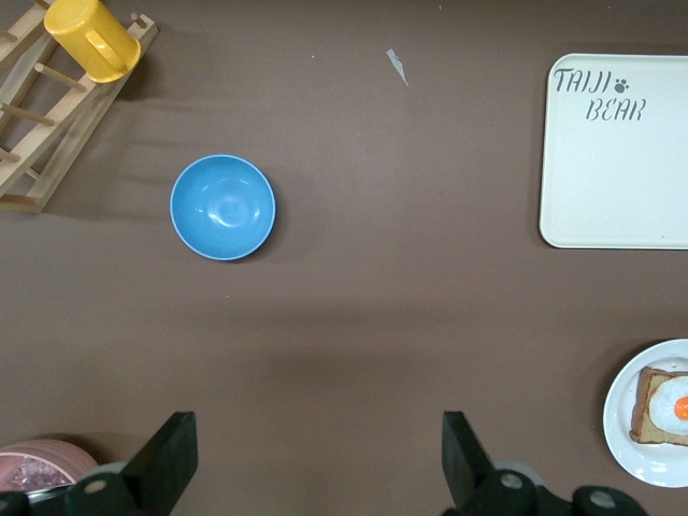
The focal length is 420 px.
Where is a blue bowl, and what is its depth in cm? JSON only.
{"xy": [223, 198], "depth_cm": 56.6}
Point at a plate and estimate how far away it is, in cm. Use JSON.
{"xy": [615, 156], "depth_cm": 58.1}
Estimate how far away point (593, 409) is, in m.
0.62
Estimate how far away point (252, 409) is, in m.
0.61
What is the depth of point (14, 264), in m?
0.58
